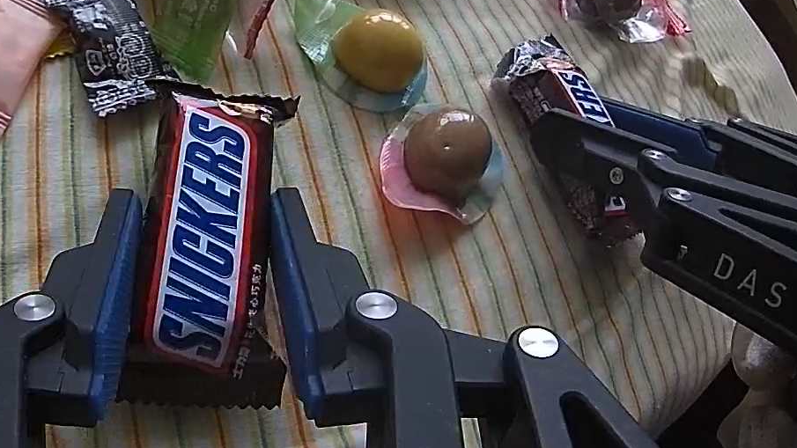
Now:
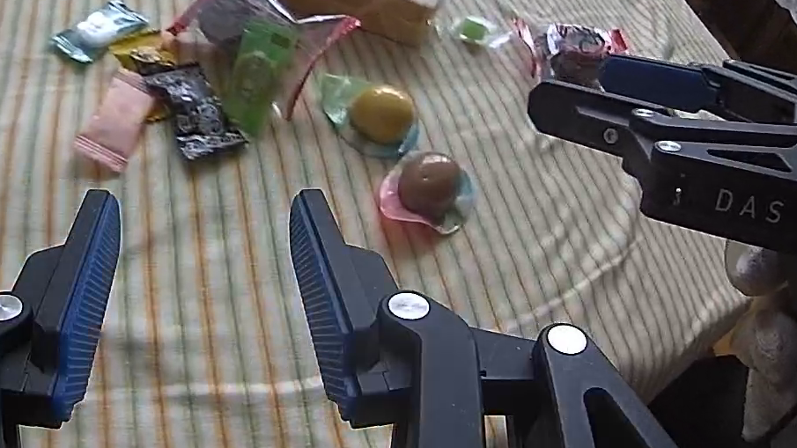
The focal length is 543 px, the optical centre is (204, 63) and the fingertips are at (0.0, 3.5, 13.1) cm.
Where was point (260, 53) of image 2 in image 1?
out of view
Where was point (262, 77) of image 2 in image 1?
out of view
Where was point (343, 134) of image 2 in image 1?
[325, 78]
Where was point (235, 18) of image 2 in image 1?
out of view
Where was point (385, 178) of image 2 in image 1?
[384, 143]
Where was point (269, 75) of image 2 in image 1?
out of view
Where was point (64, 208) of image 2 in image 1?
out of view
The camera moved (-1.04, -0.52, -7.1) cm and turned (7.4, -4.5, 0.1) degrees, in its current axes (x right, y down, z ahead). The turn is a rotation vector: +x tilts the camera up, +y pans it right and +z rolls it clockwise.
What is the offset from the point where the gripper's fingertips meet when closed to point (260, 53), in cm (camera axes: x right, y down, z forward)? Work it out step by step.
Match in image 1: out of view, so can't triangulate
Estimated depth ~ 22.2 cm
Right of the camera = (x - centre x) * depth / focal length = (260 - 204) * 22.2 / 543 = 2.3 cm
Down from the camera = (y - centre y) * depth / focal length = (53 - 63) * 22.2 / 543 = -0.4 cm
From the fingertips = (right, down, depth) - fingertips = (2.3, -0.4, 22.2) - (0.0, 3.5, 13.1) = (2.3, -3.9, 9.1) cm
Between the fingers? no
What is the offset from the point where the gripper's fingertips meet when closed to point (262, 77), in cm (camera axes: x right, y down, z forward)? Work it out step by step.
Match in image 1: out of view, so can't triangulate
Estimated depth ~ 22.1 cm
Right of the camera = (x - centre x) * depth / focal length = (262 - 204) * 22.1 / 543 = 2.4 cm
Down from the camera = (y - centre y) * depth / focal length = (77 - 63) * 22.1 / 543 = 0.6 cm
From the fingertips = (right, down, depth) - fingertips = (2.4, 0.6, 22.1) - (0.0, 3.5, 13.1) = (2.4, -2.9, 9.0) cm
Between the fingers? no
